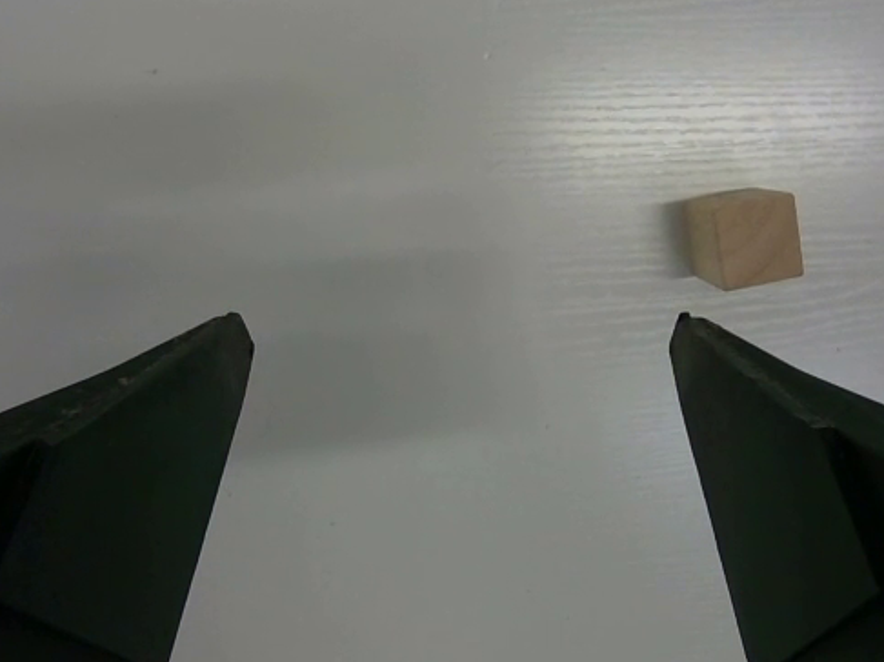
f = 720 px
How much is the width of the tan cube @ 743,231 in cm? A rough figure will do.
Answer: 4 cm.
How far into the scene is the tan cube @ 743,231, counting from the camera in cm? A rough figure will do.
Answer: 24 cm.
